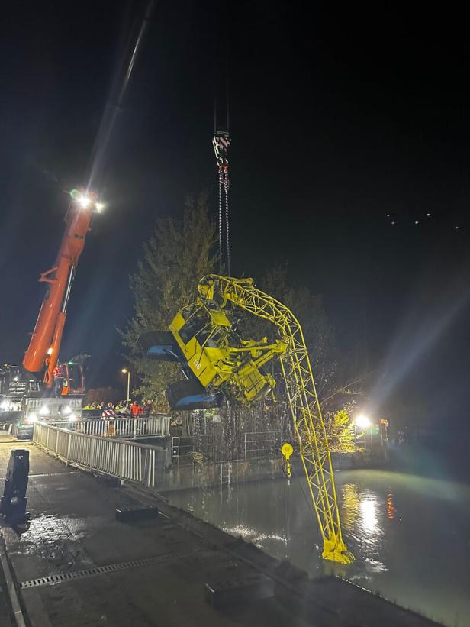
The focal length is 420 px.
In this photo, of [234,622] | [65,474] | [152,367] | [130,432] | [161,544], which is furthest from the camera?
[152,367]

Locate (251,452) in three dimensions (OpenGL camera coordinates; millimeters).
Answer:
(613, -5188, -15562)

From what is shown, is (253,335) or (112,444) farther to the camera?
(253,335)

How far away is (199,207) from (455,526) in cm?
1688

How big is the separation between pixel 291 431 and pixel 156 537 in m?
11.8

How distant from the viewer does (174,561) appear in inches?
205

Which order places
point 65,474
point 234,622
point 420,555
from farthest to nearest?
point 65,474 → point 420,555 → point 234,622

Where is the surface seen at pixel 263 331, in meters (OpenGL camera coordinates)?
(1.37, -0.84, -19.88)

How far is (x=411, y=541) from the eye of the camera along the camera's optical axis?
8.10 metres

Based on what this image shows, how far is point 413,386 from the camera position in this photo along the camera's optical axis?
3809 cm

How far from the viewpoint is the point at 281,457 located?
50.7 feet

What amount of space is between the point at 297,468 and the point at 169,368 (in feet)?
23.2

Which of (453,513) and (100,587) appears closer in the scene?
(100,587)

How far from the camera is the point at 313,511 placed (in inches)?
411

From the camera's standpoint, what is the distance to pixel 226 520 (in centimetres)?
955

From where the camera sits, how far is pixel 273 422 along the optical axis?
56.5 ft

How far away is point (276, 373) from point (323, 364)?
4.88 m

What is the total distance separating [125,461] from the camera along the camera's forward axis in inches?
396

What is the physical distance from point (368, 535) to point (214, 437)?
7.28 meters

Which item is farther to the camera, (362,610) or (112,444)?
(112,444)

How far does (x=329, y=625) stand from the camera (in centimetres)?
376

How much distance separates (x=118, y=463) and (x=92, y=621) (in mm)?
6523

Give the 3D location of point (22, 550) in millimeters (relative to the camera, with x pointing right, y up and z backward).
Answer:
(-2820, -3139, -5527)
